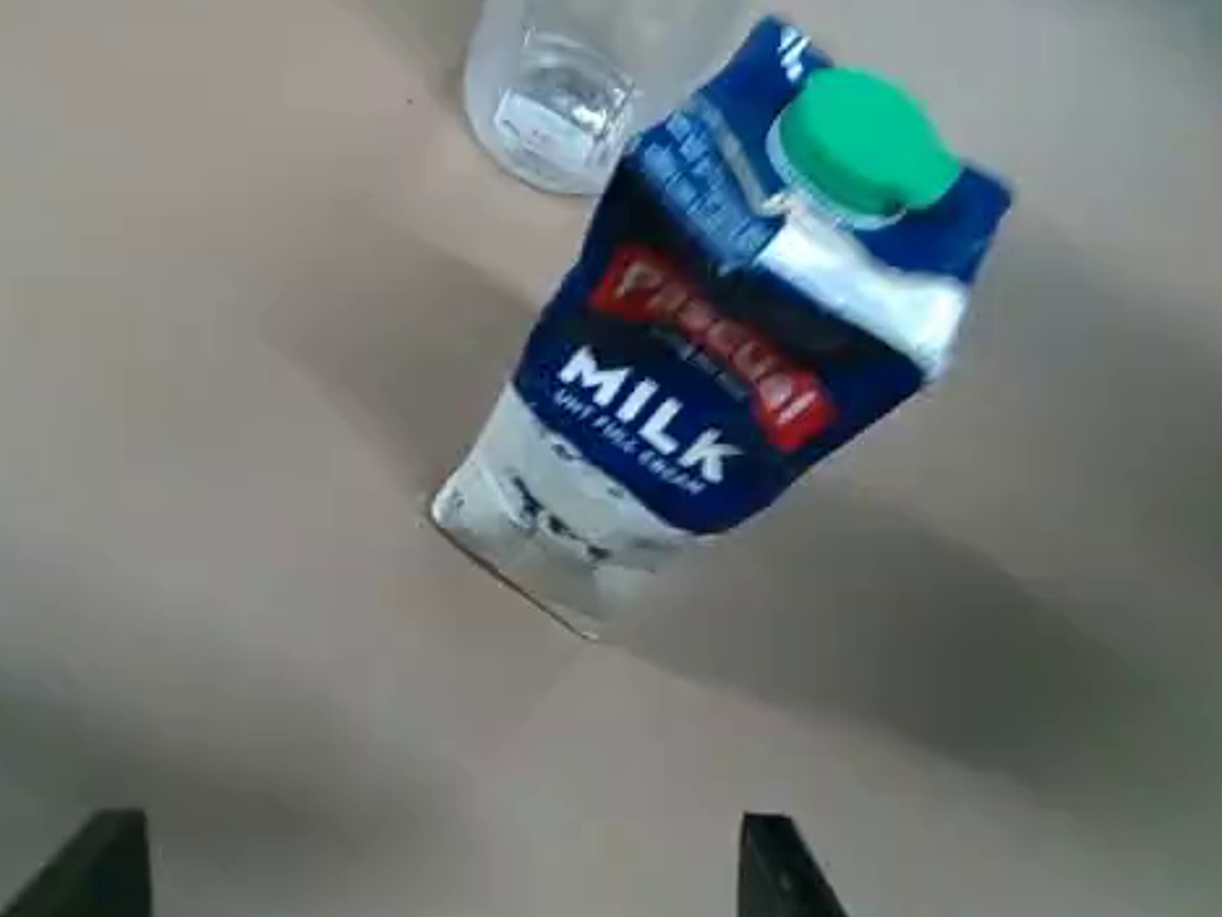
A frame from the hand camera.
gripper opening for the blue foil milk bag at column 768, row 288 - 66 mm
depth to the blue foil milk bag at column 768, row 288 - 181 mm
